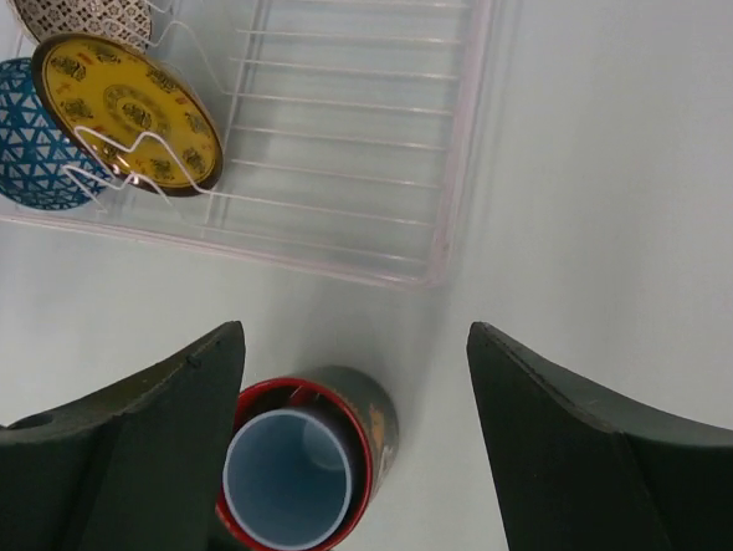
What distance separates the spot at (405,217) from the camera?

0.393 m

How far into the scene is the spot at (378,248), counting from the camera?

0.396 m

Depth to the spot at (349,190), please.

0.406 m

